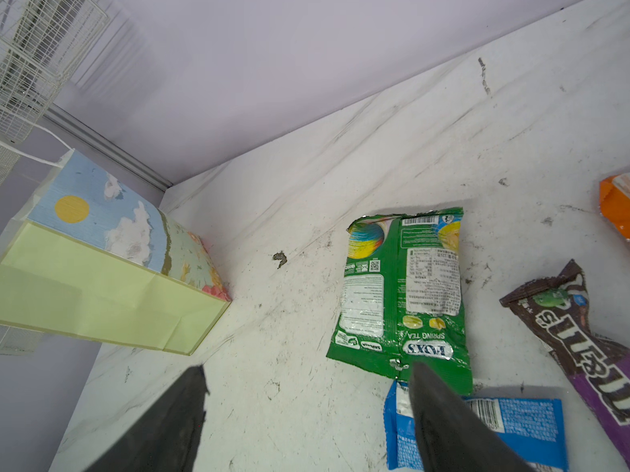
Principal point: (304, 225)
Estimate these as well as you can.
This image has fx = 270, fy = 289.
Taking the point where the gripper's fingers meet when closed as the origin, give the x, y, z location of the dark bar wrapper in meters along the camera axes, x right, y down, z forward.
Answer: 0.200, 0.042, 0.077
